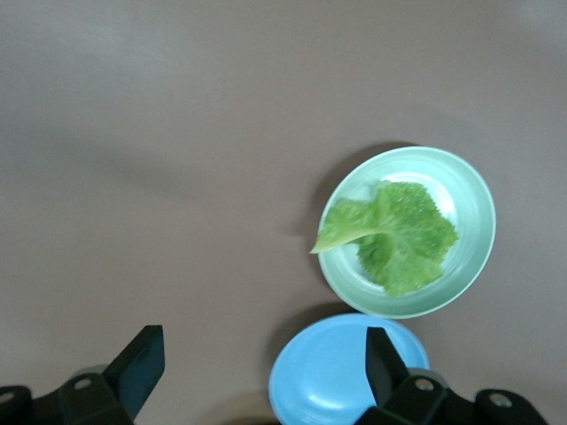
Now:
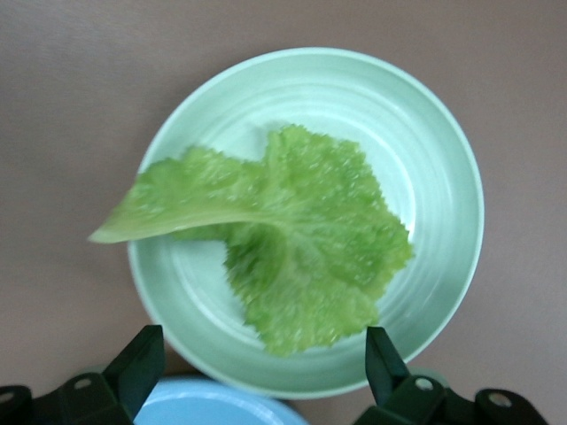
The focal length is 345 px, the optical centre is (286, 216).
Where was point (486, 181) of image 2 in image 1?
[497, 190]
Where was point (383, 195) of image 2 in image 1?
[438, 208]
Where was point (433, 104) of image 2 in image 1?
[461, 162]
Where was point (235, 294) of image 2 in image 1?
[364, 269]
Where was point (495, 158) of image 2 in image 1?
[500, 177]
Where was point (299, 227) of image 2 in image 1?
[398, 232]
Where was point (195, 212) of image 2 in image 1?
[350, 233]
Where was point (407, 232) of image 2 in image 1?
[454, 226]
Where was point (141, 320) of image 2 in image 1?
[316, 288]
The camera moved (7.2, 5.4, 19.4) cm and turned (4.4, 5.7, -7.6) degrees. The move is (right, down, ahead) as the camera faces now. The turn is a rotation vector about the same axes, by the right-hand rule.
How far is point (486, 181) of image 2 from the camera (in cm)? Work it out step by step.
Match in image 1: (497, 190)
Lens distortion: small
Corrected for the turn = (497, 190) rotated by (-4.4, -5.7, 7.6) degrees = (452, 242)
Parallax in y = 242 - 181 = 61 px
Pixels from centre = 242 - 216 = 26 px
Depth = (focal length × move down - pixels from centre × move ahead) / parallax = (345 × 5.4 - 26 × 19.4) / 61 = (1863 - 504.4) / 61 = 1358.6 / 61 = 22.3 cm
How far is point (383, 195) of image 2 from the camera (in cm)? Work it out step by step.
Match in image 1: (438, 208)
Lens distortion: small
Corrected for the turn = (438, 208) rotated by (-4.4, -5.7, 7.6) degrees = (397, 252)
Parallax in y = 252 - 195 = 57 px
Pixels from centre = 252 - 216 = 36 px
Depth = (focal length × move down - pixels from centre × move ahead) / parallax = (345 × 5.4 - 36 × 19.4) / 57 = (1863 - 698.4) / 57 = 1164.6 / 57 = 20.4 cm
